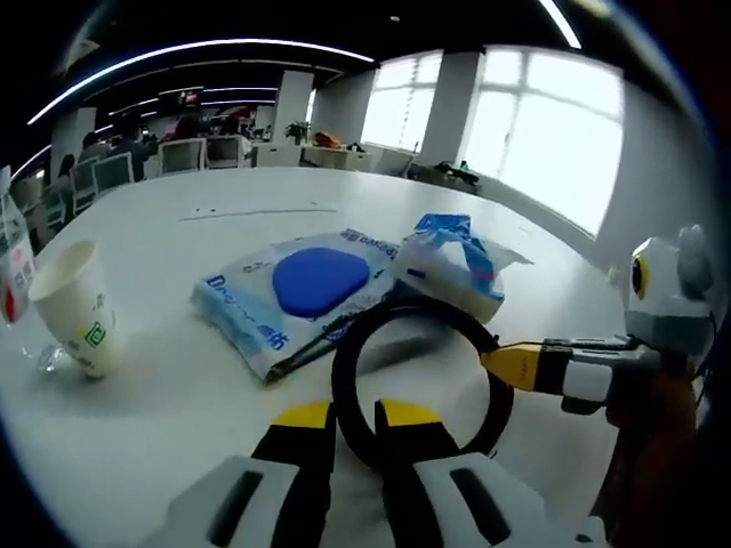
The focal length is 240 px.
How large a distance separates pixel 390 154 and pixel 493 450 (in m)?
2.866

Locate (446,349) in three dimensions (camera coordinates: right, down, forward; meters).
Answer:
(0.074, 0.055, 0.200)

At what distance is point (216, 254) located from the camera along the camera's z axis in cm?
25.2

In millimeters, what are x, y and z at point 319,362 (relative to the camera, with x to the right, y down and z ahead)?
(-31, 53, 164)

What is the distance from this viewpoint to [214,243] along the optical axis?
272 millimetres

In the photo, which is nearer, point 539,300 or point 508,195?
point 539,300

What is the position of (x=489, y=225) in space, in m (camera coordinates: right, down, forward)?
(0.421, -0.209, 0.702)

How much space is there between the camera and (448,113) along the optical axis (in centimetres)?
240.1

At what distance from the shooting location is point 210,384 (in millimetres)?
127

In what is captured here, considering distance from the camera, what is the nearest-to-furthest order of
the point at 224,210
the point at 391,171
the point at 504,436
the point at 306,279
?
the point at 504,436
the point at 306,279
the point at 224,210
the point at 391,171

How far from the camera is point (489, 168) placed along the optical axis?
2163 mm

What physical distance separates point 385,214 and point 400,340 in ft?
1.259

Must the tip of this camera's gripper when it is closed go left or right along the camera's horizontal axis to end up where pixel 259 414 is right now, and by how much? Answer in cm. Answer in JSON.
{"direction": "left", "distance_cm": 5.9}

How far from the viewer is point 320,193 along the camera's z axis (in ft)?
1.868

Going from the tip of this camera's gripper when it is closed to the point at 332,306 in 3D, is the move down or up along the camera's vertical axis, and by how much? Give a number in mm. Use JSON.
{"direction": "up", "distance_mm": 35}

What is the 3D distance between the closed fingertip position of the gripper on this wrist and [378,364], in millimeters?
52

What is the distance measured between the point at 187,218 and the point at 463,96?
10.863 feet

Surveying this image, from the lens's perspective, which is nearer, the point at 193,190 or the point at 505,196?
the point at 193,190

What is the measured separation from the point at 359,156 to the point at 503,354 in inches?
145.24

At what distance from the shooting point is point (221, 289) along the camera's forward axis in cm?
17.2

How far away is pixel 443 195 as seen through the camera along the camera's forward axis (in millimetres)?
1010

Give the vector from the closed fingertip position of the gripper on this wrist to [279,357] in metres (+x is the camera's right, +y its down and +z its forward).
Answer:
(-0.051, -0.006, 0.021)

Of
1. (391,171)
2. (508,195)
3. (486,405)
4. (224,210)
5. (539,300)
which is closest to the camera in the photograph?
(486,405)

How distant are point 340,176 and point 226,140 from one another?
2.246 m

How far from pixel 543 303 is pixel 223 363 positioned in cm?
44.8

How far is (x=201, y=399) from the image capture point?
115 mm
